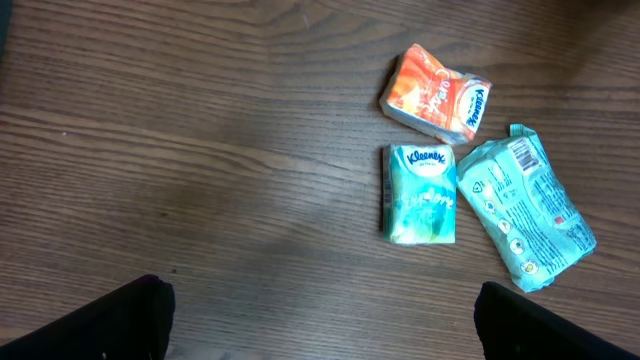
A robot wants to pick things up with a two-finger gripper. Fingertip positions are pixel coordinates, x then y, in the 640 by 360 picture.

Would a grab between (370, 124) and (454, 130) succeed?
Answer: No

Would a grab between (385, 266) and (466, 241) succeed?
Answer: No

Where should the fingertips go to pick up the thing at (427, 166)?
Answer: [[365, 168], [458, 217]]

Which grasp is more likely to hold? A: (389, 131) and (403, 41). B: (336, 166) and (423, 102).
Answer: A

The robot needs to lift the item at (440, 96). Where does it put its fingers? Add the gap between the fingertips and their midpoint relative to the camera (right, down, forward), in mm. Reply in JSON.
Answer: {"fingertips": [[386, 131], [470, 71]], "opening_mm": 89, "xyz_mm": [88, -65, 264]}

